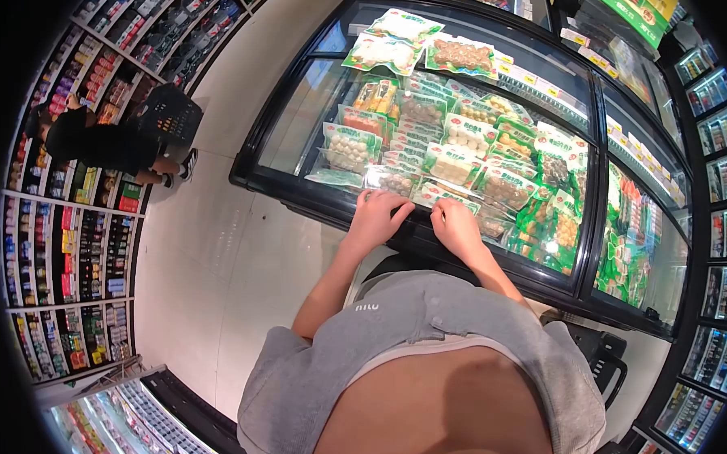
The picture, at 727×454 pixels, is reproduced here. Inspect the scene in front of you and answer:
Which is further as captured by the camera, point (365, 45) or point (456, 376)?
point (365, 45)

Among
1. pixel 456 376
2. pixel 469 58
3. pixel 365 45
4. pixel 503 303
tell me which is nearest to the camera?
pixel 456 376

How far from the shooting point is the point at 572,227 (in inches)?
26.58

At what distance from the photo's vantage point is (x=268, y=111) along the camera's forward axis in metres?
0.597

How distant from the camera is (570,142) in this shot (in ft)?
2.162

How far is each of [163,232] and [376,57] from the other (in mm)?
1922

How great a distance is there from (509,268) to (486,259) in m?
0.129

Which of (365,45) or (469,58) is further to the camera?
(365,45)

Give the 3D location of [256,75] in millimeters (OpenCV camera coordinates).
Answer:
(-908, -1260, 1646)

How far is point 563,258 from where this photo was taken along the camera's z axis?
67.8cm

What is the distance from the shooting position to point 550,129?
688 millimetres

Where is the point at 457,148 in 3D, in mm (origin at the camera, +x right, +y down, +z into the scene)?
(313, -266, 766)

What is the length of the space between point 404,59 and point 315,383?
0.648 m

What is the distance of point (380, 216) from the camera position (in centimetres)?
41.0

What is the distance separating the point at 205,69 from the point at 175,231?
53.27 inches

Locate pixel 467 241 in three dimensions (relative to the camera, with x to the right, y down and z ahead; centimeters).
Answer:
(16.7, 2.3, 37.6)

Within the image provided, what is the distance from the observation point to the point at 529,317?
209 millimetres

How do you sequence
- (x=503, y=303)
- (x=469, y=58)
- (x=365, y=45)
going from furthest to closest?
(x=365, y=45) > (x=469, y=58) > (x=503, y=303)

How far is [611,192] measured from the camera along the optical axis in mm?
612

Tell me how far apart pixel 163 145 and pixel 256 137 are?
1.722 meters

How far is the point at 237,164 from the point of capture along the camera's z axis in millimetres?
581

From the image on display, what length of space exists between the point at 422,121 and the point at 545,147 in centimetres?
46.5
